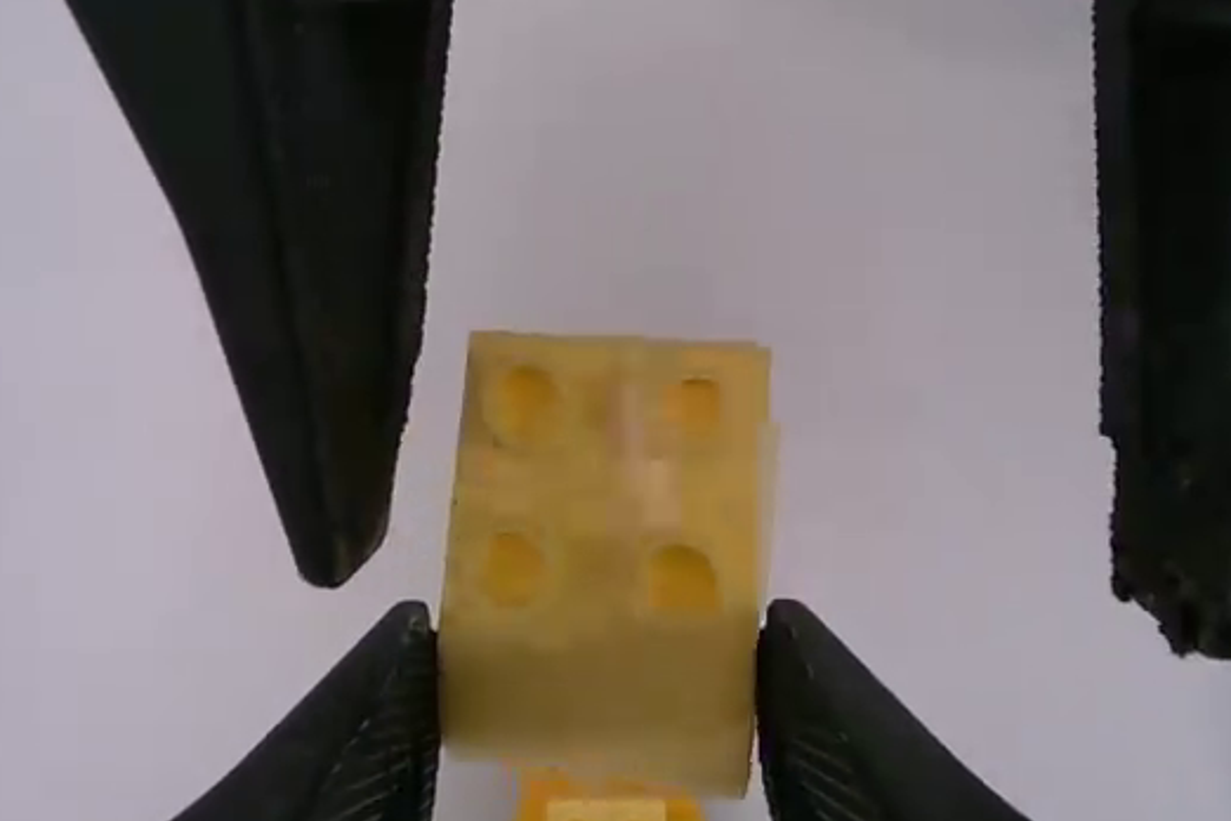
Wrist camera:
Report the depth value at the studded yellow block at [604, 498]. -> It's 9.3 centimetres away.
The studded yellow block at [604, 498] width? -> I'd say 3.1 centimetres.
